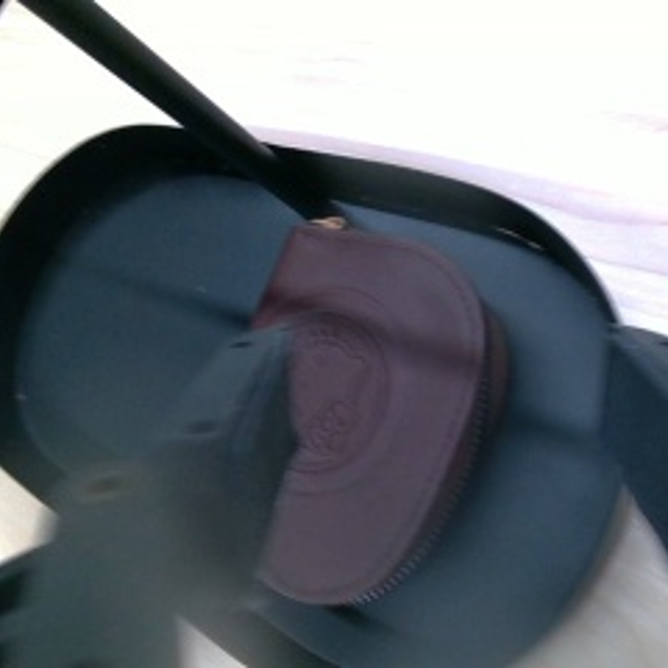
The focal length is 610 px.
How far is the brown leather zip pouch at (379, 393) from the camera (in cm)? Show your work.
Physical span ≈ 10.1 cm
Edges: (379, 235), (379, 594)
Apparent span = 594 − 235 = 359 px
Distance from the camera = focal length × physical span / apparent span = 610 × 10.1 / 359 = 17.2 cm
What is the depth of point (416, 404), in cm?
16.7
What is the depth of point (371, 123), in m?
0.247
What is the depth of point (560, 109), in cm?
21.2
